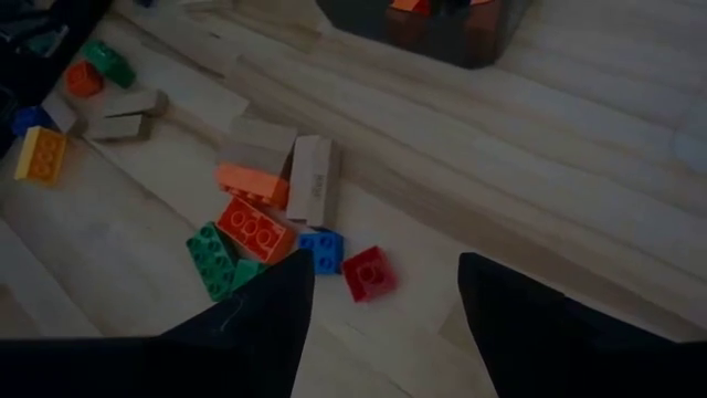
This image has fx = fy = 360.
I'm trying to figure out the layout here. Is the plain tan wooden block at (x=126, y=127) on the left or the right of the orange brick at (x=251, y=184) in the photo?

Left.

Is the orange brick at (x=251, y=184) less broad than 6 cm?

Yes.

